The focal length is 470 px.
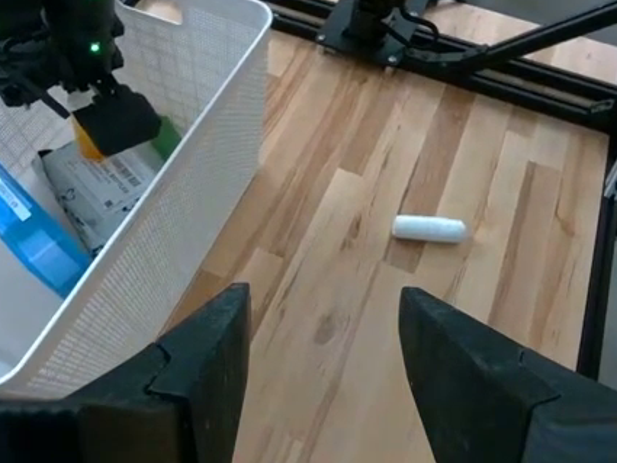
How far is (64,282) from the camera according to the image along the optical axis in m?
0.397

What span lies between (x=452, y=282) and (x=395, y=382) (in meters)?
0.133

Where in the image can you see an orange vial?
(89, 135)

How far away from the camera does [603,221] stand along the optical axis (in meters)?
0.587

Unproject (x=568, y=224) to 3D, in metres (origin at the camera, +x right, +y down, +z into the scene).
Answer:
(0.315, -0.009, 0.581)

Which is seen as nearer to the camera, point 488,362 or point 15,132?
point 488,362

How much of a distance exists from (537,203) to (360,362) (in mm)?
305

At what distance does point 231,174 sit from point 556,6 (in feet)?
7.602

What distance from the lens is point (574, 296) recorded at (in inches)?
21.09

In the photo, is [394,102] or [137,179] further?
[394,102]

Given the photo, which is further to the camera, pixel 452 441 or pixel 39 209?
pixel 39 209

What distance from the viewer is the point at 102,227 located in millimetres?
485

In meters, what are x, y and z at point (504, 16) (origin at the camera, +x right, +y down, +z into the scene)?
(0.313, -0.344, 0.758)

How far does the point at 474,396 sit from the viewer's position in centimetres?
7.4

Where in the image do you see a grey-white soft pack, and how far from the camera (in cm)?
(97,189), 50.8 cm

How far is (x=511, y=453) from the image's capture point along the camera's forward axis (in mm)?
65

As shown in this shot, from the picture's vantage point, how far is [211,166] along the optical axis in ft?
1.358

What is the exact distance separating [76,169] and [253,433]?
34.3cm

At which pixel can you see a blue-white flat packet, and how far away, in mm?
(12,218), 383 mm

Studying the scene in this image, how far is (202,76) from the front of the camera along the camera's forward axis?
0.507m

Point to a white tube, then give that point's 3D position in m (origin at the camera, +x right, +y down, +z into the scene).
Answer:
(428, 228), at (0.136, -0.003, 0.540)
